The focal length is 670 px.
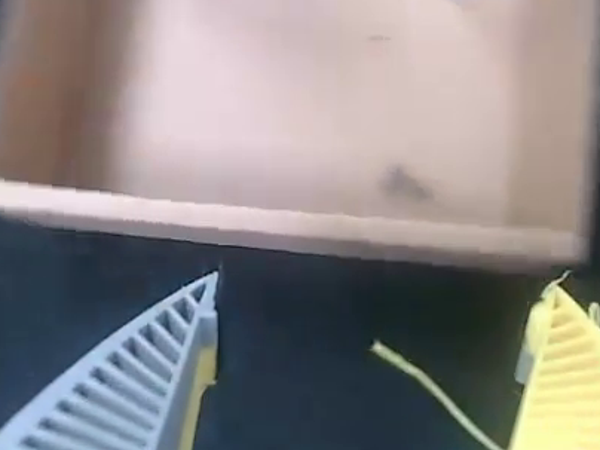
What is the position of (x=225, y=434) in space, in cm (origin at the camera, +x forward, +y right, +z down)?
(21.5, -2.4, 6.6)

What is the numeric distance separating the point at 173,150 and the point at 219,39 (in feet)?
0.143

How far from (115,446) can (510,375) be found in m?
0.154

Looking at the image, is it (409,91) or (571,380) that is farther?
(409,91)

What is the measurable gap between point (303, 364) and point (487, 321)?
6.0 cm

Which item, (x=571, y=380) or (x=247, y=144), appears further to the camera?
(x=247, y=144)

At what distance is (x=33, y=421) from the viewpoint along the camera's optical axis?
0.091 meters

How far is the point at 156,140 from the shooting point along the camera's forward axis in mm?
231

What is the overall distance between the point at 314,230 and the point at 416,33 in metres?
0.100

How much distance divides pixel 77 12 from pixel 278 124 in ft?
0.250

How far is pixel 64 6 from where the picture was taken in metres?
0.211

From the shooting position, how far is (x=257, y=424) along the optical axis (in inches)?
8.47

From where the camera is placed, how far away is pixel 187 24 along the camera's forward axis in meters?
0.238

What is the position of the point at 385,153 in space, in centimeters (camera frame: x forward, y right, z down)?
(22.7, 2.9, -2.4)

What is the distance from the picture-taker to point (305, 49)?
0.235 meters

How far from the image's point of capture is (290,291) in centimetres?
22.1

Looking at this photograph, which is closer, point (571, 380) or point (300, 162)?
point (571, 380)

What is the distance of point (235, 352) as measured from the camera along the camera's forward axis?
0.219 m

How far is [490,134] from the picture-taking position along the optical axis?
0.750ft

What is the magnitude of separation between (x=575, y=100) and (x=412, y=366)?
0.094 meters

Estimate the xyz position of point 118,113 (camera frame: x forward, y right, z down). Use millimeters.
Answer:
(233, -63, -39)
